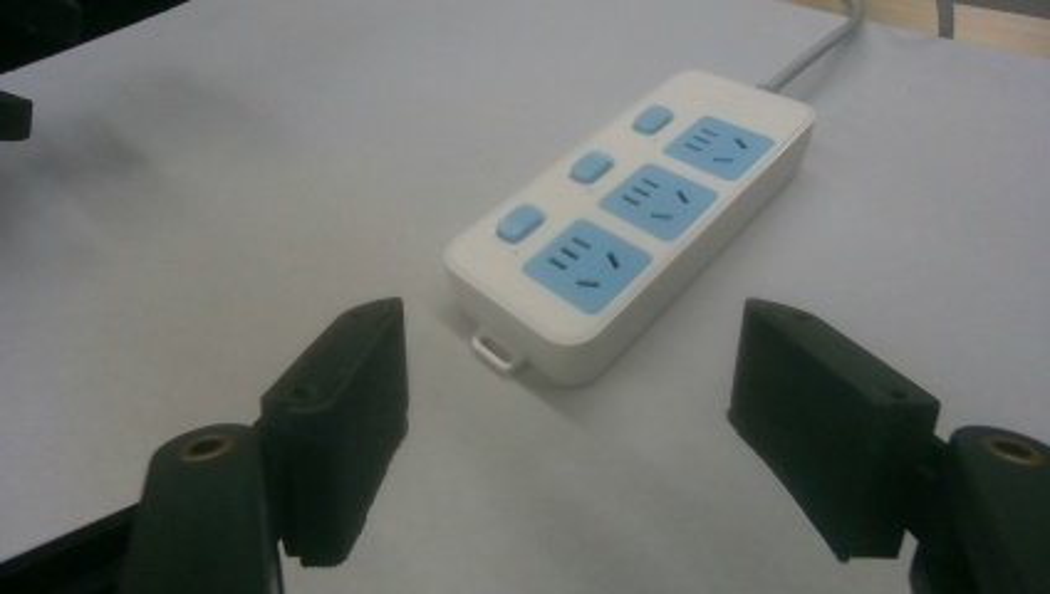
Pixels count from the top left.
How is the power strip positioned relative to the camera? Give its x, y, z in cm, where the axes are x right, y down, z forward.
(1.9, -1.4, 19.3)
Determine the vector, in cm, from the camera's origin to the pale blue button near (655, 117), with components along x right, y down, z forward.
(5.9, -8.0, 24.1)
